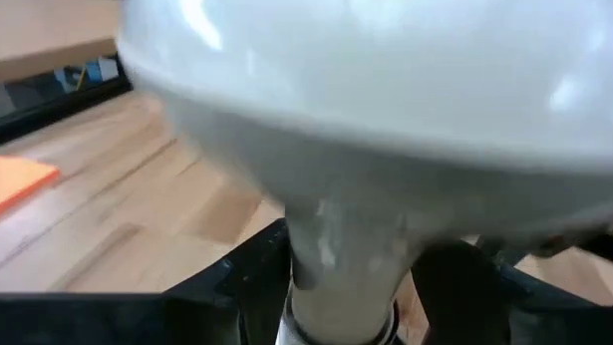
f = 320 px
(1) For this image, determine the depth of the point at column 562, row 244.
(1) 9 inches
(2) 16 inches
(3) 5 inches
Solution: 3
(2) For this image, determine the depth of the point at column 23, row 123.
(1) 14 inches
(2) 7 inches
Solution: 1
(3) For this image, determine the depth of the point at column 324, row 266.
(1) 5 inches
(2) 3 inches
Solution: 2
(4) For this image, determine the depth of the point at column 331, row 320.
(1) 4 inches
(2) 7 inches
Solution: 1
